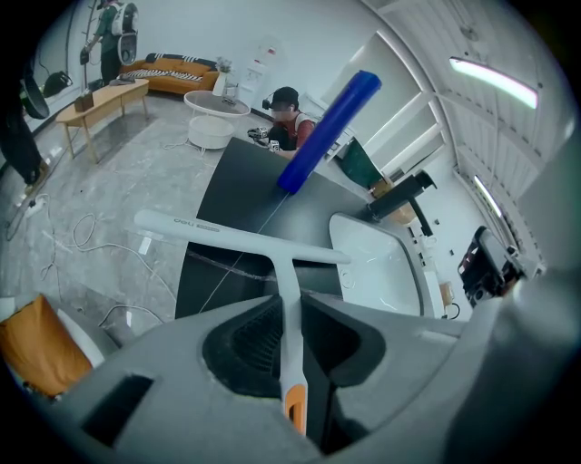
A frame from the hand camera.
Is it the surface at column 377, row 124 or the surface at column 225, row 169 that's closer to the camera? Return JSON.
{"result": "surface at column 225, row 169"}
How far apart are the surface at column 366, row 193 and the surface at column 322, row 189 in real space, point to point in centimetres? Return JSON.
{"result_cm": 319.2}
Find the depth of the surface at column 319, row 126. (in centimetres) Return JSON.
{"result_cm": 14.8}
